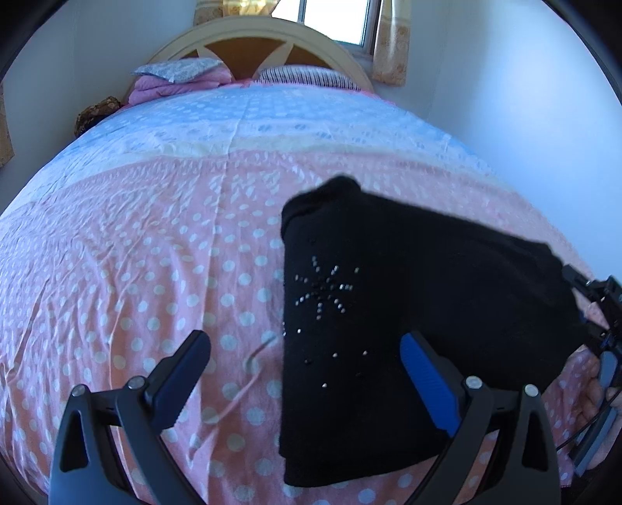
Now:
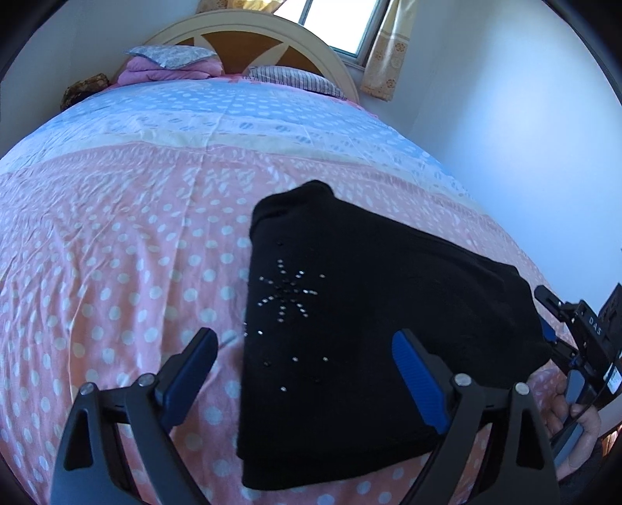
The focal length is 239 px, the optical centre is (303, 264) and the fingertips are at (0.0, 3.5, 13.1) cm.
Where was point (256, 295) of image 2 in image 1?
[293, 294]
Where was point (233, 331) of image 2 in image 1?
[272, 332]
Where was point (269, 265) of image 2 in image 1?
[303, 263]
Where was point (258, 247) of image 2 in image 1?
[290, 247]
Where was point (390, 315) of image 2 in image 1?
[430, 304]
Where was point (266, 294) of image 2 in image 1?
[302, 292]
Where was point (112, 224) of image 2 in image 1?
[143, 239]
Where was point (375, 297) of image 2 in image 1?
[414, 288]
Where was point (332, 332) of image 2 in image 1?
[373, 326]
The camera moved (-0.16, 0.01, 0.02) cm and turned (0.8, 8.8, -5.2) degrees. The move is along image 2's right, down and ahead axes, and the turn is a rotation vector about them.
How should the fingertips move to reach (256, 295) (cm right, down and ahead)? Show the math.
Match in image 1: (293, 294)
Lens distortion: small
Corrected for the turn = (293, 294) rotated by (-0.8, -8.8, 5.2) degrees = (253, 295)
Parallax in x = 253 - 256 = -3 px, too small to triangulate
Depth: about 13.8 cm
Right of the camera = (x - centre x) * depth / focal length = (256 - 303) * 13.8 / 239 = -2.7 cm
Down from the camera = (y - centre y) * depth / focal length = (295 - 264) * 13.8 / 239 = 1.8 cm
Offset = (right, down, depth) - fingertips = (-2.7, 1.8, 13.8) - (0.0, 3.5, 13.1) = (-2.7, -1.7, 0.7) cm
If I closed now, would that point be between the fingertips? maybe
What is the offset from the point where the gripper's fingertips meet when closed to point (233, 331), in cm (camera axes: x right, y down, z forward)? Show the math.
Match in image 1: (272, 332)
Lens distortion: small
Corrected for the turn = (272, 332) rotated by (-0.8, -8.8, 5.2) degrees = (227, 333)
Parallax in x = 227 - 233 = -6 px, too small to triangulate
Depth: about 13.7 cm
Right of the camera: about -4.2 cm
Down from the camera: about 4.1 cm
Offset = (right, down, depth) - fingertips = (-4.2, 4.1, 13.7) - (0.0, 3.5, 13.1) = (-4.2, 0.6, 0.6) cm
If I closed now, would that point be between the fingertips? maybe
